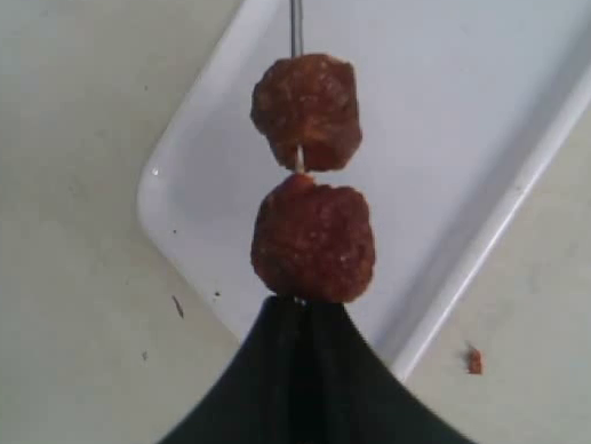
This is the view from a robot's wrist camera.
- How far apart, point to point, are the point at (432, 110) and the point at (88, 399)?
A: 24 cm
B: 16 cm
- A
- How far apart, point to point, are the point at (517, 102) and the point at (71, 295)?
A: 10 cm
B: 28 cm
C: 16 cm
D: 47 cm
- B
- How far apart, point to point, are the point at (280, 302) and the point at (262, 183)?
A: 33 cm
B: 8 cm
C: 17 cm
- C
- Which is at less depth: the point at (432, 110) or the point at (71, 295)?
A: the point at (432, 110)
B: the point at (71, 295)
- A
